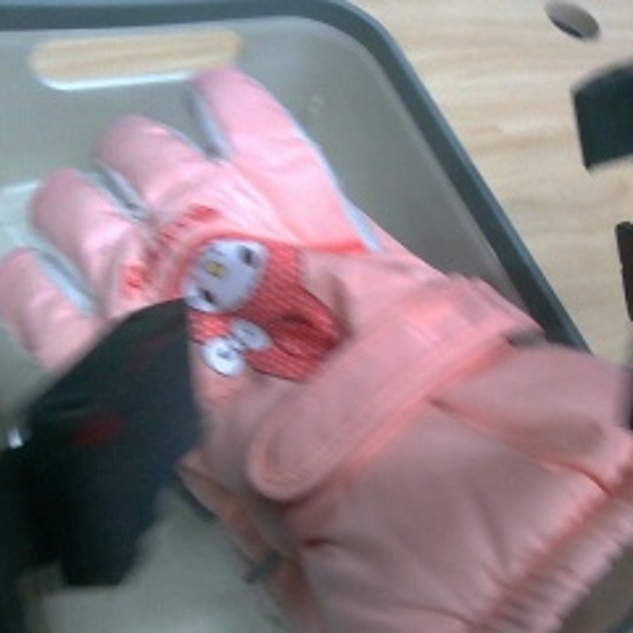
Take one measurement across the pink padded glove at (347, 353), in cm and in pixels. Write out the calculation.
True span ≈ 8.2 cm
Opposite edges: (219, 517), (419, 262)
Span in the image = √((419 − 219)² + (517 − 262)²) = 324 px
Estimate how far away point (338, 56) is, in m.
0.26
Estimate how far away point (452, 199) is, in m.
0.23
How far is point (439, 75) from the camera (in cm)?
38.7
